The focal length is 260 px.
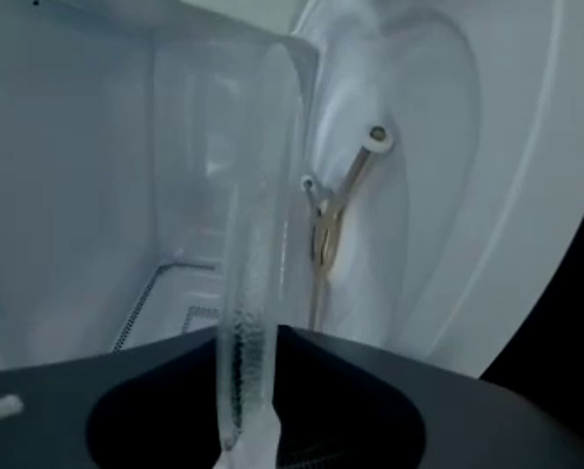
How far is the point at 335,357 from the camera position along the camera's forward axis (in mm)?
80

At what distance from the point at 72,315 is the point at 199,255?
0.560 feet

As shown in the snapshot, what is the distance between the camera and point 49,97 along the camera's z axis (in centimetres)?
13.0

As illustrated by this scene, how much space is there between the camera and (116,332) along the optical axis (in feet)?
0.84

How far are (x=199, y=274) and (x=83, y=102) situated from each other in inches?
9.36

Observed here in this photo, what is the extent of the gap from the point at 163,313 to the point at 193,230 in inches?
4.35

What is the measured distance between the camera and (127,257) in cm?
28.6

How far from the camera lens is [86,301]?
215mm

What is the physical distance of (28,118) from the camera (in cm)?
11.7

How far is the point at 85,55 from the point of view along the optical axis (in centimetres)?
14.9

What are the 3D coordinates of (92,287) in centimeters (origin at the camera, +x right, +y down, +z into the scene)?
(-19.7, 5.8, 22.4)

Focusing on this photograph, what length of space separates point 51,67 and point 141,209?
196 mm

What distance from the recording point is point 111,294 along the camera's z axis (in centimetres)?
25.6

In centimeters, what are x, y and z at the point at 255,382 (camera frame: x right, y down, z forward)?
(-1.3, 5.7, 9.6)

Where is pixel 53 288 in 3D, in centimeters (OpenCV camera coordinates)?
(-19.0, 5.0, 16.8)

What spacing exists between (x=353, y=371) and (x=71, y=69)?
0.26 metres

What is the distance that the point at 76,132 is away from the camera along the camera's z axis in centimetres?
17.1

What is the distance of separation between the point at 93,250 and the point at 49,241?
64 mm
